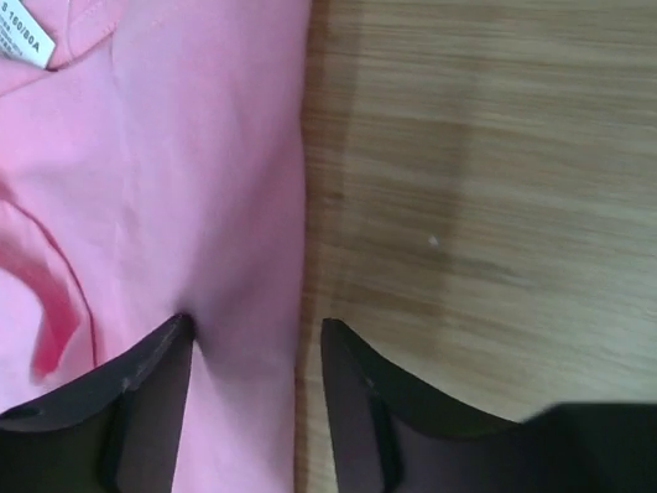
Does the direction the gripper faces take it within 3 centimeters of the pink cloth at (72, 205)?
No.
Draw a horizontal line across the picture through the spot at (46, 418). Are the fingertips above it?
Yes.
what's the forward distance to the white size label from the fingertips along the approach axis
8.9 centimeters.
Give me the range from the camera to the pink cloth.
17.4 centimeters.
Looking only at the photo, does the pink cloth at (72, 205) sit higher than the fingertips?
Yes.
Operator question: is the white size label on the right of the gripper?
No.
